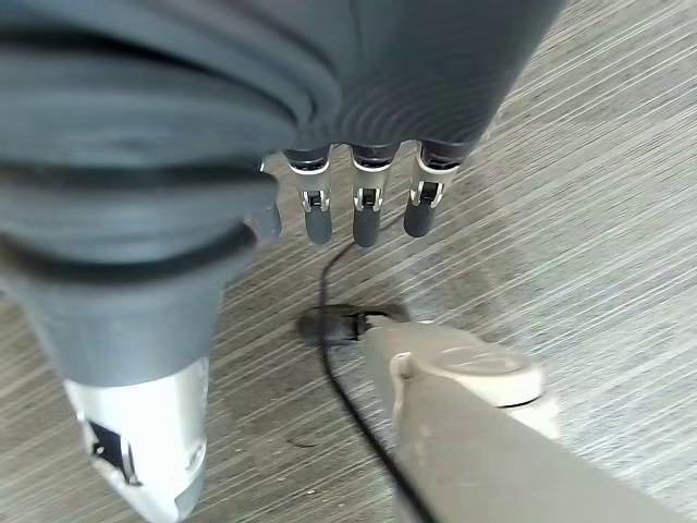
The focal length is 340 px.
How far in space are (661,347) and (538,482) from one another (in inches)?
24.56

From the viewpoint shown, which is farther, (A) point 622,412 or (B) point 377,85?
(A) point 622,412

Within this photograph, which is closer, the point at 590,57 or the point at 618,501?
the point at 618,501

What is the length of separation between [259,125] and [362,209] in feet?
0.48

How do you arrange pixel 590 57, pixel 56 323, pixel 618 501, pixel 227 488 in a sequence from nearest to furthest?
pixel 56 323, pixel 618 501, pixel 590 57, pixel 227 488

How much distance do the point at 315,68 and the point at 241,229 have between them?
0.03 meters

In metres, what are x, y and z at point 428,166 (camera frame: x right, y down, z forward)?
(0.043, -0.051, 0.152)

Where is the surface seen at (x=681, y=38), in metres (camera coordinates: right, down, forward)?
(0.525, -0.365, 0.496)

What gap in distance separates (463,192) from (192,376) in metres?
0.55

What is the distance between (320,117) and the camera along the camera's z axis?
0.08 meters

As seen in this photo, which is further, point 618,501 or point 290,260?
point 290,260

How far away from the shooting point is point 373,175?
17.5 centimetres

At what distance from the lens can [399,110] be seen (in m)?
0.08

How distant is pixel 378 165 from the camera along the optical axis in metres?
0.17

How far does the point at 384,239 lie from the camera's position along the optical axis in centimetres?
55.9

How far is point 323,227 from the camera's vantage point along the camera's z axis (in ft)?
0.66

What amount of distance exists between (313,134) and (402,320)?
50.5 cm

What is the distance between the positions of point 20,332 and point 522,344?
0.86m

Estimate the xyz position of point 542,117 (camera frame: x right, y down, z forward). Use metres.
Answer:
(0.322, -0.250, 0.524)

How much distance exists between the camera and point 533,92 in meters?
0.52

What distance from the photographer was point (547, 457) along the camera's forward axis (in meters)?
0.12

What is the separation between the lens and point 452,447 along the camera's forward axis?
14.9 centimetres

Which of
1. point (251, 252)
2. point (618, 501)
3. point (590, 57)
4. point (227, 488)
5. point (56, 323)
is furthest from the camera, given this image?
point (227, 488)
